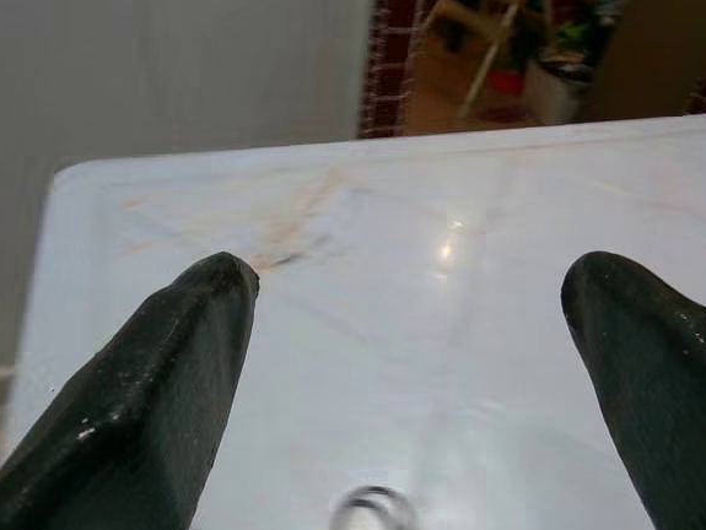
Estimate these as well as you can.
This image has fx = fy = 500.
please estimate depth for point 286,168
The depth is 13.3in.

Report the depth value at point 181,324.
Point 181,324 sits about 2.8in away.

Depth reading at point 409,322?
9.9in.

